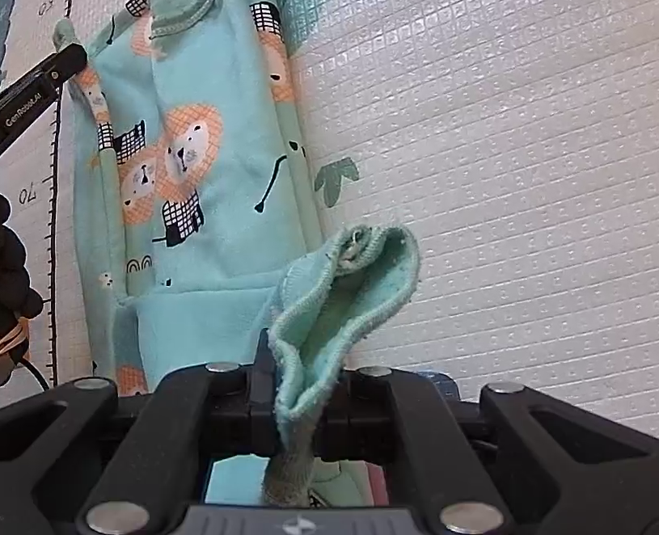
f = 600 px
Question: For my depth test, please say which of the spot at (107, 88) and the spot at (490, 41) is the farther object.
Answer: The spot at (107, 88).

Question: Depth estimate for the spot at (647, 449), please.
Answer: 7.0 centimetres.

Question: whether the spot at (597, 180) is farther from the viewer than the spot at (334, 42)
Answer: No.

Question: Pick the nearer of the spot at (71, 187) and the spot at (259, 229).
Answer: The spot at (259, 229).

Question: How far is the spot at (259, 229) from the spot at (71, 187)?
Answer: 23.2 centimetres.

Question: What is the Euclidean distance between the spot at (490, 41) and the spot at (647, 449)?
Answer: 22.4 centimetres.

